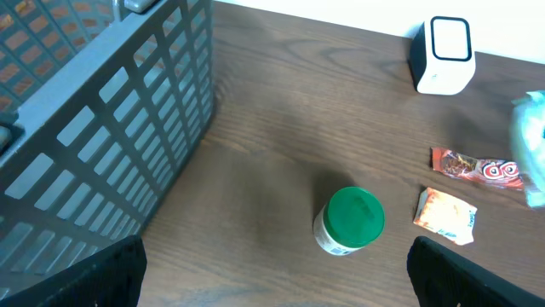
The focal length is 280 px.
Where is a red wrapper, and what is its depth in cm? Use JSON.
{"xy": [477, 169], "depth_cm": 42.2}
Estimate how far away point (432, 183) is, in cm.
42.9
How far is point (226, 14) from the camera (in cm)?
58.0
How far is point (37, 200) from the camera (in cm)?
15.9
